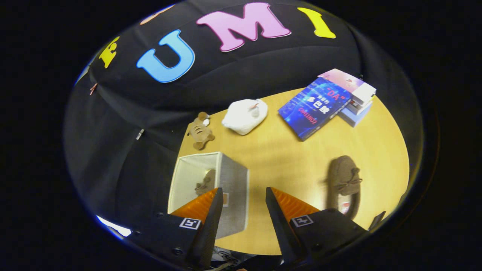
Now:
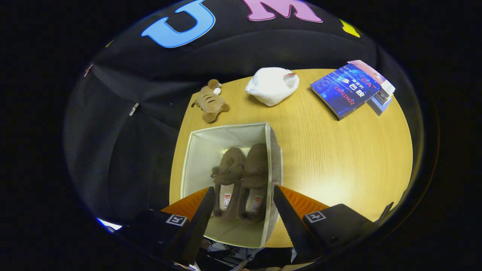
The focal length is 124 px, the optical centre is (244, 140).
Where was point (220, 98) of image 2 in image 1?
[207, 128]
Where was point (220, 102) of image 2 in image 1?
[207, 133]
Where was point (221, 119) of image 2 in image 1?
[208, 147]
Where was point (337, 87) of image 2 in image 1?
[302, 108]
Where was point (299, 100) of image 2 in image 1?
[268, 126]
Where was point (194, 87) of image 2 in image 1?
[190, 117]
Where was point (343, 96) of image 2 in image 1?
[306, 116]
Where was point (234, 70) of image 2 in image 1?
[219, 101]
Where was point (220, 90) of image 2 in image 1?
[208, 121]
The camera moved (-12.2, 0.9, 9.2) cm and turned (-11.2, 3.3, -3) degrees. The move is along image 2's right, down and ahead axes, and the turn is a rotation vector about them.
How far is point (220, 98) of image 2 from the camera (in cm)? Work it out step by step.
In image 1: (207, 128)
Lens distortion: too large to triangulate
Estimated depth ≈ 49.8 cm
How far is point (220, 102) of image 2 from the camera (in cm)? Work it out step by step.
In image 1: (207, 133)
Lens distortion: too large to triangulate
Estimated depth ≈ 48.1 cm
